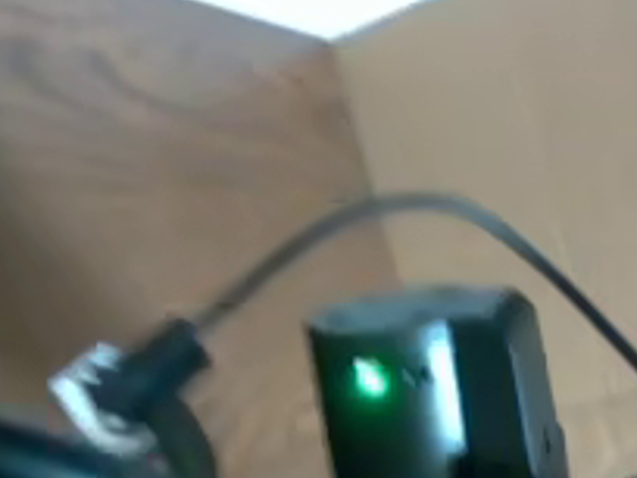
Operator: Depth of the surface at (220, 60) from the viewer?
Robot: Around 84.2 centimetres
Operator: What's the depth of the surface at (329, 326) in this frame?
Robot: Around 30.1 centimetres
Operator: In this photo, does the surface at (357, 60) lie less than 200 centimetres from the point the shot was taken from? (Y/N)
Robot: Y
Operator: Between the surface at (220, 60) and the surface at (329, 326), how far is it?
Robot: Around 57.3 centimetres
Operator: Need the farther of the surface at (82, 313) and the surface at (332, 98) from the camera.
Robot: The surface at (332, 98)
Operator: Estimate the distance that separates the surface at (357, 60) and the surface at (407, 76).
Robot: Around 5.9 centimetres
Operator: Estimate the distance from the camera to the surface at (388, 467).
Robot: Around 29.1 centimetres
